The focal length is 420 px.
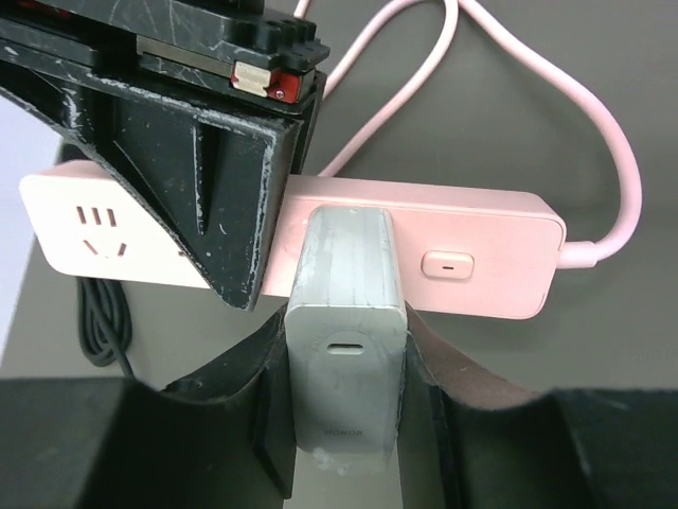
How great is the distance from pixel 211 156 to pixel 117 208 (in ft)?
0.170

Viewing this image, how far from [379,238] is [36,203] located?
0.131 m

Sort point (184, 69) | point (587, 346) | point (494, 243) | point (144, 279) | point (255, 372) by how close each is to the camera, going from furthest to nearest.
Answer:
point (587, 346) → point (144, 279) → point (494, 243) → point (184, 69) → point (255, 372)

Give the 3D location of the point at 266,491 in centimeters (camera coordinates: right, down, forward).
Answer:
(-1.6, 4.8, 8.3)

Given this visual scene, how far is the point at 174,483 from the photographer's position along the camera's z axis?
0.159 ft

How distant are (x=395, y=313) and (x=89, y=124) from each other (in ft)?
0.350

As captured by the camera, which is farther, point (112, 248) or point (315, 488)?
point (315, 488)

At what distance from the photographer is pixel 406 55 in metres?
0.266

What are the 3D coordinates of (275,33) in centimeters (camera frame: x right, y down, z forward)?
(-1.8, -5.7, 10.6)

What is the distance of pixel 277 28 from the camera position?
0.354 ft

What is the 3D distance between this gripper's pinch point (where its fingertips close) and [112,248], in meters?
0.094

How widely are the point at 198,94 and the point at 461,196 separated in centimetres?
9.3

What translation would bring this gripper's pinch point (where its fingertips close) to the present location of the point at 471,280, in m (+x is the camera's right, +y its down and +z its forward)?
(0.046, -0.010, 0.002)

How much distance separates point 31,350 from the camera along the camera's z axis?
18.05 inches

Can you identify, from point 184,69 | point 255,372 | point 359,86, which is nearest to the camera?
point 255,372

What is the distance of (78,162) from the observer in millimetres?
165

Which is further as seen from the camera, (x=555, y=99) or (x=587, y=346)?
(x=555, y=99)

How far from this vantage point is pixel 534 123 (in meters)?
0.217

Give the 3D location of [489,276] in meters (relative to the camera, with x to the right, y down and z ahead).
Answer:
(0.053, 0.008, 0.150)

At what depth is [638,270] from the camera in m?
0.181

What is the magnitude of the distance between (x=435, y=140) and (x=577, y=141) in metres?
0.075

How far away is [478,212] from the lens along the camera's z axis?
0.460 feet

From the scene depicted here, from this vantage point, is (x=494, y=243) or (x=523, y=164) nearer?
(x=494, y=243)

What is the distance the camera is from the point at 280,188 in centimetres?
13.4

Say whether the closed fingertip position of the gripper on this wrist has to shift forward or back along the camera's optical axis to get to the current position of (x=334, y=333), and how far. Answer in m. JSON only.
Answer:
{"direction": "back", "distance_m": 0.047}

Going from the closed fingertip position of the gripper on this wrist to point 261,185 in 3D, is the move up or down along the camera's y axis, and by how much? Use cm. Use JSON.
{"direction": "up", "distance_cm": 4.1}

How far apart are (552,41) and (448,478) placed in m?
0.235
